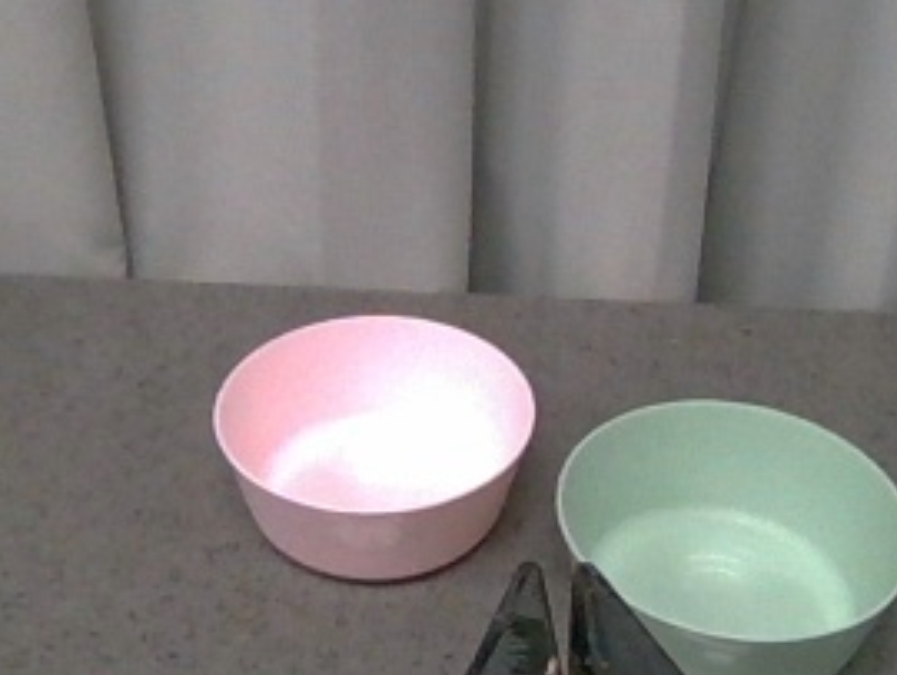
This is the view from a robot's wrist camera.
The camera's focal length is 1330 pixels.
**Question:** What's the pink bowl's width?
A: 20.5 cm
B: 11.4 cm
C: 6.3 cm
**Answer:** B

